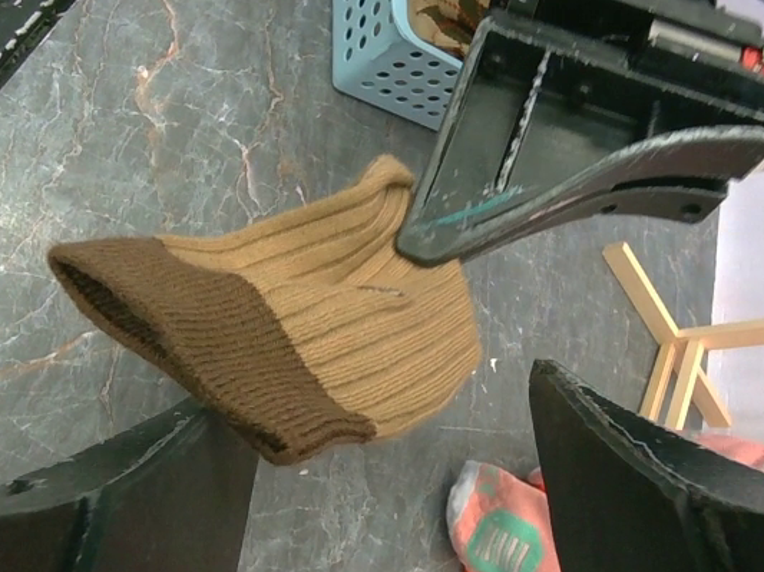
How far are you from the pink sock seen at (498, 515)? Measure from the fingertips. It's 26.3 cm.
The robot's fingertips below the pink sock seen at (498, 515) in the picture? No.
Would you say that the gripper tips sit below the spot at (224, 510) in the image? No.
